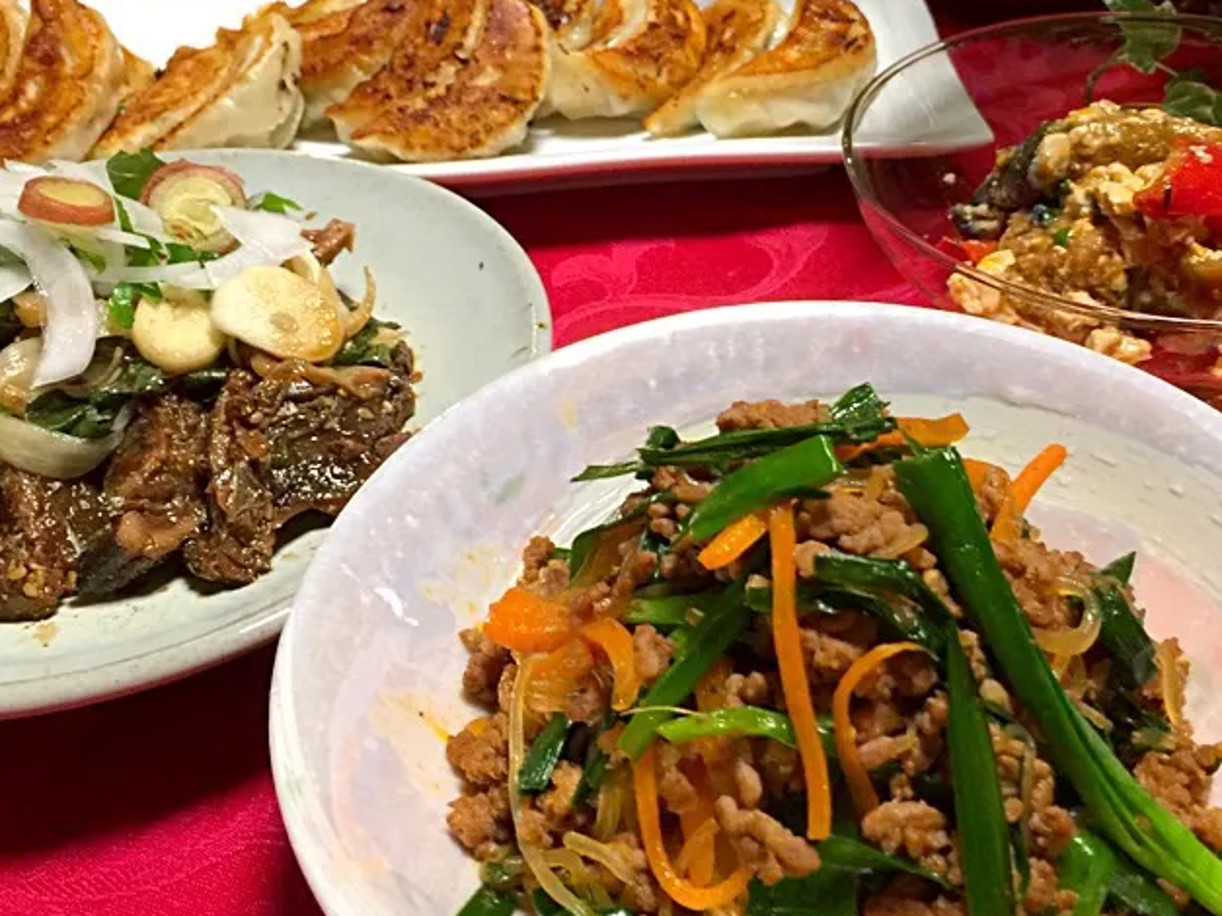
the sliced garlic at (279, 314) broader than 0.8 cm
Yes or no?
yes

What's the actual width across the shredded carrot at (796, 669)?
about 0.4 cm

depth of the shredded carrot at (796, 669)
about 40.2 cm

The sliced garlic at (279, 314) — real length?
about 3.2 cm

